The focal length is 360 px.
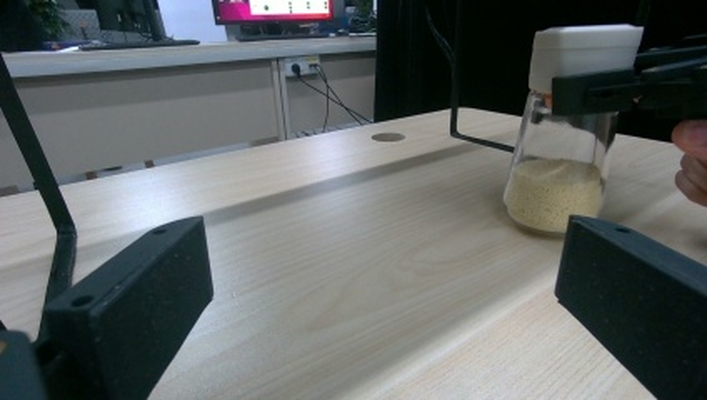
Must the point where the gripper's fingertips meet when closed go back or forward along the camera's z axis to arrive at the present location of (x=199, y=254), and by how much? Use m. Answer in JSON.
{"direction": "back", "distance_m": 0.024}

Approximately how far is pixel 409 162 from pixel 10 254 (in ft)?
1.24

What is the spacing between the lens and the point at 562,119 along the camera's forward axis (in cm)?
24.3

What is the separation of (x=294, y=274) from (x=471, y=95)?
1.26 m

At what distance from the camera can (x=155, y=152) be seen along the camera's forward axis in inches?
57.56

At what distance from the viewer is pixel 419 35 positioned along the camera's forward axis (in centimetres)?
143.7

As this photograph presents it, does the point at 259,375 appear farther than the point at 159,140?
No

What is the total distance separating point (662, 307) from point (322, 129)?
176.7 centimetres

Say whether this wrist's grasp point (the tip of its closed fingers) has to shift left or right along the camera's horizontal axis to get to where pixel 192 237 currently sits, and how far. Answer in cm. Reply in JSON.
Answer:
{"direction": "left", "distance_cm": 4.8}

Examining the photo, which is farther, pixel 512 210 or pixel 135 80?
pixel 135 80

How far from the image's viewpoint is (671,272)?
0.07 metres

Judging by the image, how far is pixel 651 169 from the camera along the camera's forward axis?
40.1 centimetres

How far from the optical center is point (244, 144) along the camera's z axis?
162.4 centimetres

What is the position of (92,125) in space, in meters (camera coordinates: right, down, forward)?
(-0.964, -0.275, 1.326)

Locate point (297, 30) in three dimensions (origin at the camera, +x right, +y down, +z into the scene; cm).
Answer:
(-30.4, -92.2, 196.1)

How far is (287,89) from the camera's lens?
1630mm

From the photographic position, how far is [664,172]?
0.39m

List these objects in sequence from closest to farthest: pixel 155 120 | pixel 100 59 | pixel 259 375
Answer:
pixel 259 375
pixel 100 59
pixel 155 120

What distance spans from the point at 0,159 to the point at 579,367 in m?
1.72

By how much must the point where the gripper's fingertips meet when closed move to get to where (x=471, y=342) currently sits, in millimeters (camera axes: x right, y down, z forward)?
(50, 65, 71)

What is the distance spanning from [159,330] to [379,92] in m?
1.56

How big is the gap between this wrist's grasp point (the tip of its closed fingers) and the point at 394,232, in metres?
0.17

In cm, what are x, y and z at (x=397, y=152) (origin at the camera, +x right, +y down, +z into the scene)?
(5.7, -6.2, 47.4)

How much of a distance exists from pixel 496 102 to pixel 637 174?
36.48 inches

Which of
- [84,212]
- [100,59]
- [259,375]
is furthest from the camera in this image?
[100,59]

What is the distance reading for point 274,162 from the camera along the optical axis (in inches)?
17.61

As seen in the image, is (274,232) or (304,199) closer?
(274,232)
